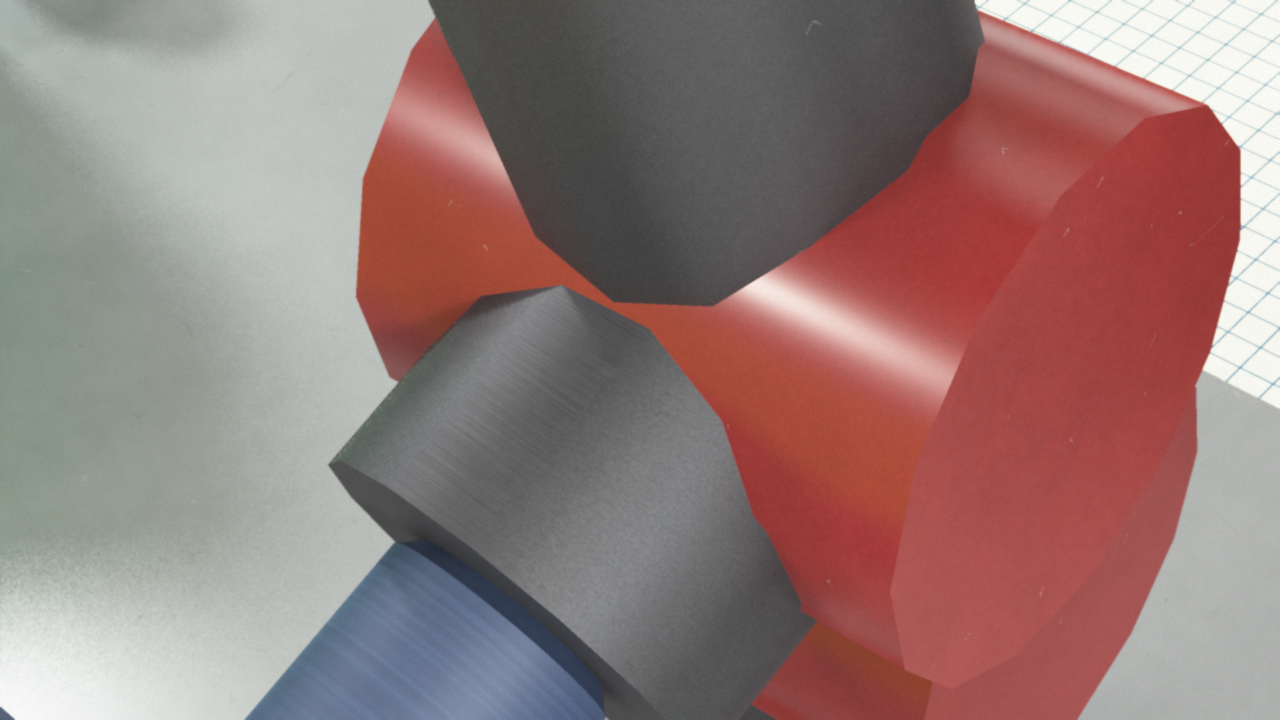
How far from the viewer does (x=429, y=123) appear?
39.1cm

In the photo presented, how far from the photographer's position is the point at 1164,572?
68.7 centimetres

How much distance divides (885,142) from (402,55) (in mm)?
531

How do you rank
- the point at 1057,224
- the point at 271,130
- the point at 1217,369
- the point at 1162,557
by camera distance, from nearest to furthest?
the point at 1057,224 < the point at 1162,557 < the point at 271,130 < the point at 1217,369

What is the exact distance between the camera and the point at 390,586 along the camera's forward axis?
381 mm

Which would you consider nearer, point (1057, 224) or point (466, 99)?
point (1057, 224)

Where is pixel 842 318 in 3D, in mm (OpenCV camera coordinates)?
(27, -6, 354)

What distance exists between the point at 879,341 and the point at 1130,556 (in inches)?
6.66

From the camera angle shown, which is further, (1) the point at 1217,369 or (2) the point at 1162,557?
(1) the point at 1217,369

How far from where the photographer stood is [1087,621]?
1.638ft

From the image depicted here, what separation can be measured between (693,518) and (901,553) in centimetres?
3.0

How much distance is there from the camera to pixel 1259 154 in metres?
2.190

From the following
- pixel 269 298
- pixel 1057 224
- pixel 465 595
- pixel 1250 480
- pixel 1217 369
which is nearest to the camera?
pixel 1057 224

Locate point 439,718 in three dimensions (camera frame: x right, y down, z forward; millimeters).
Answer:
(-28, 50, 371)

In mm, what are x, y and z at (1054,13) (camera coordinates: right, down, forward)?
(369, -308, 2347)

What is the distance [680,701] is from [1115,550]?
149 mm

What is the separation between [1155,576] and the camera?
0.520 meters

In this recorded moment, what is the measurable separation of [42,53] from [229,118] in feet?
0.253

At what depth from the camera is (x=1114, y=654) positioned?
521mm

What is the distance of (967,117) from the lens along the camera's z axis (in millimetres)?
361

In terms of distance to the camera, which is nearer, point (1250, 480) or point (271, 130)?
point (1250, 480)

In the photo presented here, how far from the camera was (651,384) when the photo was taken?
368 millimetres

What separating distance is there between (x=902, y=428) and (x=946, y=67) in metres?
0.050
